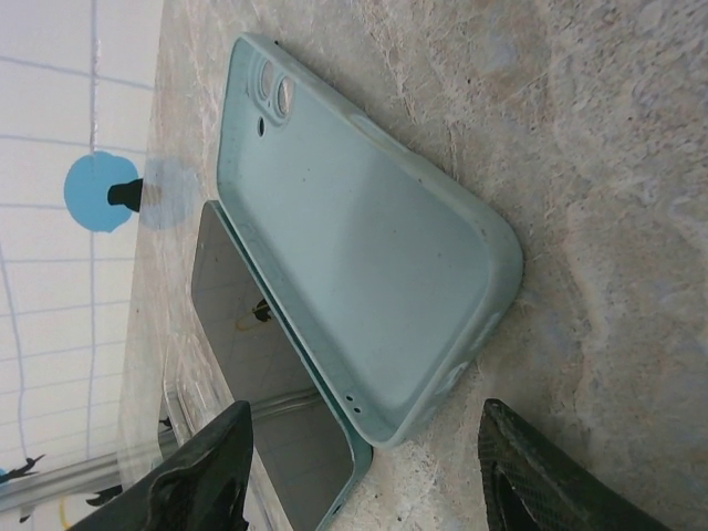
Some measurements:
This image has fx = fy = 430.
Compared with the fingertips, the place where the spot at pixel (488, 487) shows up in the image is lower.
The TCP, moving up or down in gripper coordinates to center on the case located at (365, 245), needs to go 21 millimeters up.
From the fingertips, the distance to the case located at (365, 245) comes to 55 millimeters.
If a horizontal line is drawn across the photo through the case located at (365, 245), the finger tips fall below it.
